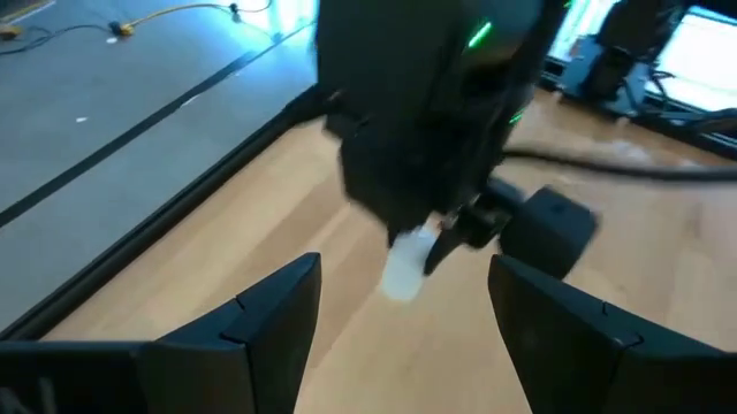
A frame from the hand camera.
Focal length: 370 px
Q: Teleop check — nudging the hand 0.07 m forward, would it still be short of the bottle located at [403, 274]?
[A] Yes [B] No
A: [A]
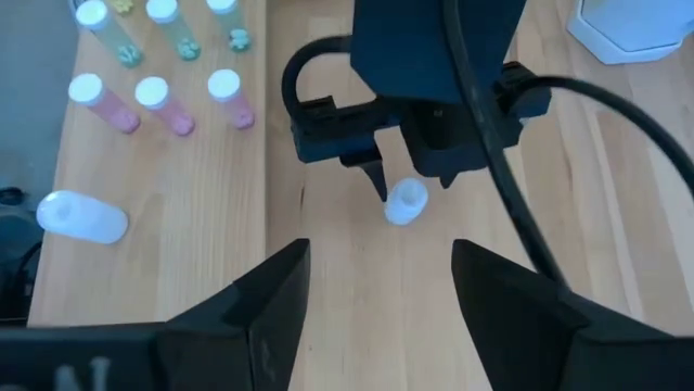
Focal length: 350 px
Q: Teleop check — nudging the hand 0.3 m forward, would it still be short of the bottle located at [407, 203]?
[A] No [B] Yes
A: [A]
